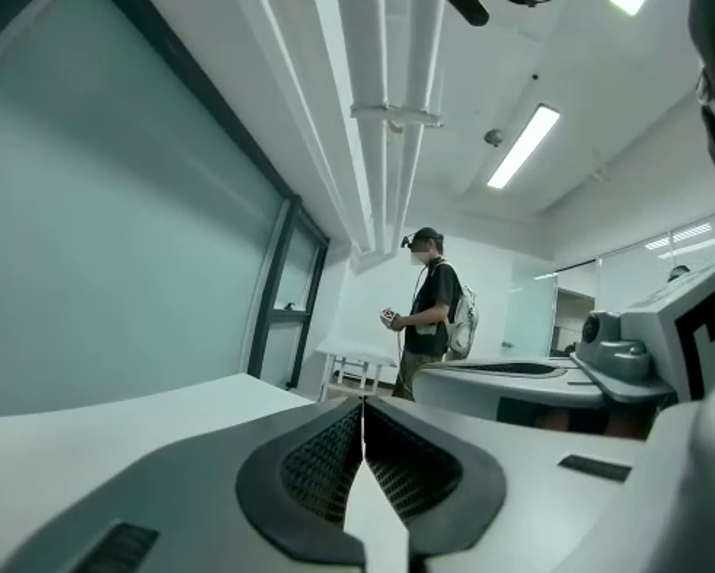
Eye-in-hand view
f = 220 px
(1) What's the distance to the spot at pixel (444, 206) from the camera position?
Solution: 342 centimetres, roughly.
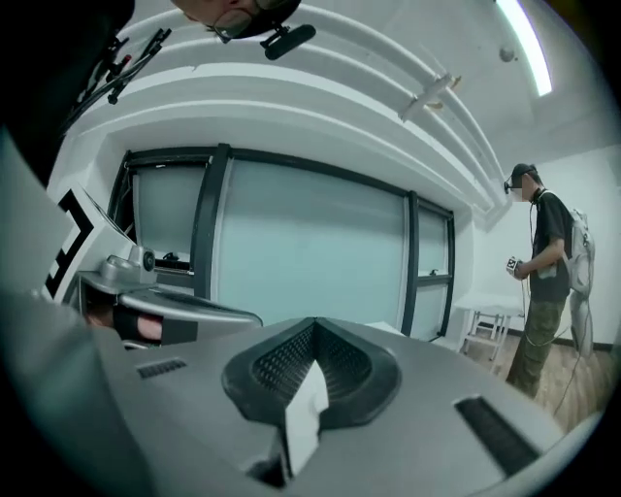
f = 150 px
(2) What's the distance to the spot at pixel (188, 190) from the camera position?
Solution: 81 centimetres, roughly.
